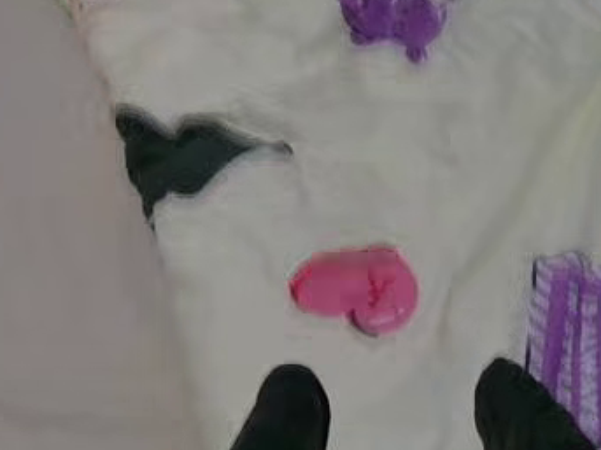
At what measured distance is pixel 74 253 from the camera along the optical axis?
1.751 ft

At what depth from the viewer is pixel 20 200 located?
23.04 inches

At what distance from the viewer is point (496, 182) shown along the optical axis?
43.8 centimetres

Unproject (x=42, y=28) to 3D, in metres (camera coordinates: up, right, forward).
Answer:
(0.196, -0.257, 0.756)

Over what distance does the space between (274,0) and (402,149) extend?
0.219 metres

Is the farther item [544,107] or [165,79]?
[165,79]

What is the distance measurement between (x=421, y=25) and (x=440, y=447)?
362mm

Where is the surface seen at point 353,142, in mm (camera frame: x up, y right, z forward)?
(55, 37, 488)

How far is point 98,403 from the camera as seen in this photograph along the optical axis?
0.447 metres

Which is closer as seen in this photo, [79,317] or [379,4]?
[79,317]

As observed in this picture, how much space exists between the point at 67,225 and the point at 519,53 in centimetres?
36.4

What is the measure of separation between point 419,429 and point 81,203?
13.31 inches

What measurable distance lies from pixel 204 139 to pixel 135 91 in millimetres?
87

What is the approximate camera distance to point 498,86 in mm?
517

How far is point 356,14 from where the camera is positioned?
59.3cm

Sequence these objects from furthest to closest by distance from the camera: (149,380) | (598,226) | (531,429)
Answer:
(149,380), (598,226), (531,429)

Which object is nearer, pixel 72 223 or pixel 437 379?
pixel 437 379

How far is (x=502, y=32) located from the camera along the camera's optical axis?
1.839ft

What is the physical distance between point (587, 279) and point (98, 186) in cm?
37.4

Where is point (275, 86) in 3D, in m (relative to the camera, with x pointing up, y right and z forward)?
(0.098, -0.016, 0.522)

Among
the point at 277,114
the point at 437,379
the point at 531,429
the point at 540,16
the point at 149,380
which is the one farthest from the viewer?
the point at 540,16

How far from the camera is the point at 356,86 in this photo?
1.748ft

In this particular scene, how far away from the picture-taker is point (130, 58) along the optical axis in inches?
23.43
